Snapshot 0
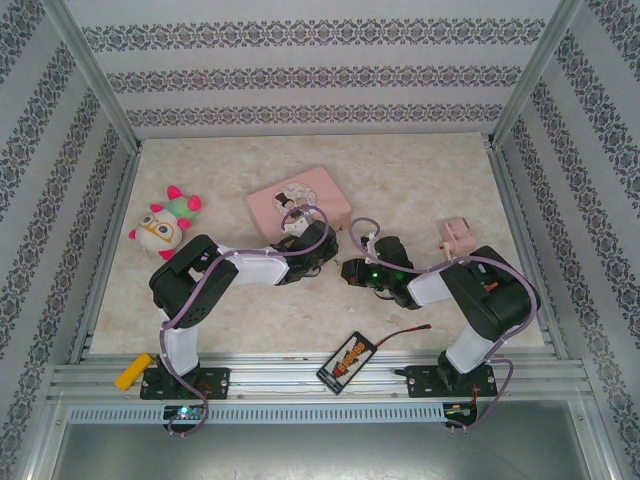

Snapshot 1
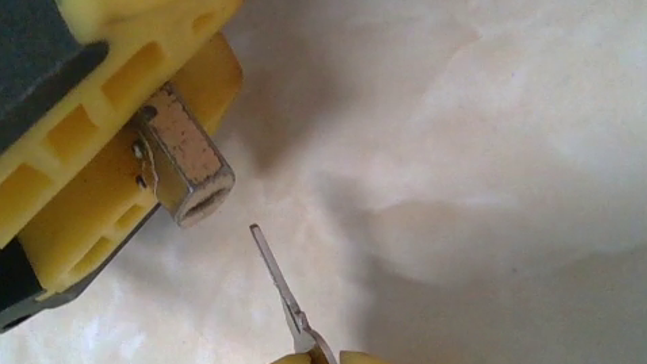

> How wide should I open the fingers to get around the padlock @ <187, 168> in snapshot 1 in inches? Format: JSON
{"value_in": 0.5}
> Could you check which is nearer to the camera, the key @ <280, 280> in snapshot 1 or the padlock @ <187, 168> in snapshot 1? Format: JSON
{"value": "padlock"}
